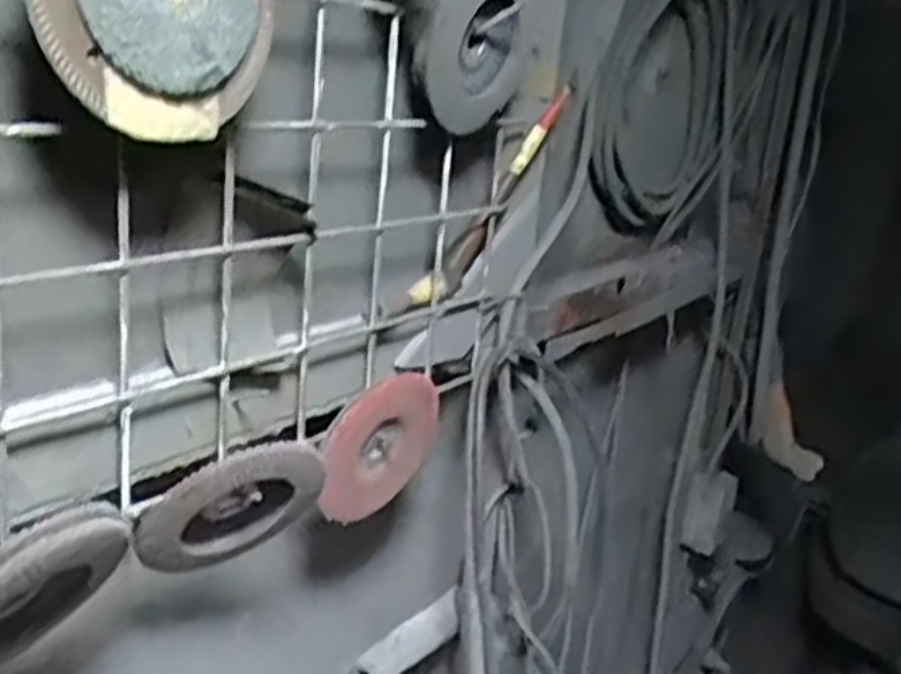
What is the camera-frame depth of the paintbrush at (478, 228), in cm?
60.7
